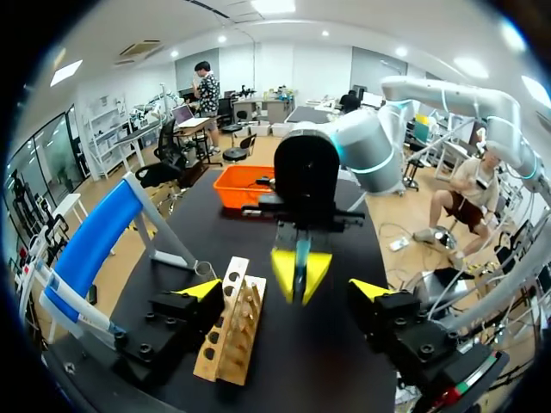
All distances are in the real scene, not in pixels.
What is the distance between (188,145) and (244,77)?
3293 millimetres

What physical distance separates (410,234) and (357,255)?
5.081 feet

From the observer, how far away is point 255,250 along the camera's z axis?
1.525 ft

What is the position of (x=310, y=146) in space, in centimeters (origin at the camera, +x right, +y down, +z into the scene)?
(2.4, -6.5, 16.3)

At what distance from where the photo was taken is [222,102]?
11.558 feet

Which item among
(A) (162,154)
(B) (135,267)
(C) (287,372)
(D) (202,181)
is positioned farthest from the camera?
(A) (162,154)

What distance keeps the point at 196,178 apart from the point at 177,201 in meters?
0.549

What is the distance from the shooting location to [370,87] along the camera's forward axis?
372.6 cm

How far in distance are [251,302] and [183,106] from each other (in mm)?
2440

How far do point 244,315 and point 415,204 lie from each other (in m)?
2.458

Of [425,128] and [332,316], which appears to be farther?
[425,128]

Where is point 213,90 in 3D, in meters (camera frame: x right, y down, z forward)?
(-1.099, -1.916, 2.161)

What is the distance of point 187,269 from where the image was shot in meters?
0.406

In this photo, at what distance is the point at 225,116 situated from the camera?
12.387 ft

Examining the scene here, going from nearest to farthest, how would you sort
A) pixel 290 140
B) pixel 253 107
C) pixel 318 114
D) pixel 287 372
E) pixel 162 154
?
pixel 290 140 → pixel 287 372 → pixel 162 154 → pixel 318 114 → pixel 253 107

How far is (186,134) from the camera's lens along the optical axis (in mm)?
1511

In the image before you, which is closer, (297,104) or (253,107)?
(253,107)

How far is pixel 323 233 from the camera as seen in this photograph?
0.197 metres

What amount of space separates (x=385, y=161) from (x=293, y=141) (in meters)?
0.202

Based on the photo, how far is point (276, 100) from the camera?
322.5 cm

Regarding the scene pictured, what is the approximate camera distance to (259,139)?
10.866 feet

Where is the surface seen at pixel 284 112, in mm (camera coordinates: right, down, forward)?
(-6, -2121, 3324)
